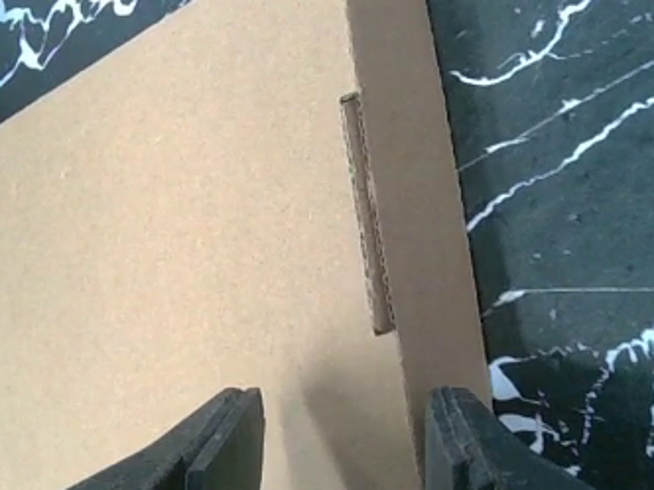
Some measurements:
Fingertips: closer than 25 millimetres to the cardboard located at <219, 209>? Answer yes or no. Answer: no
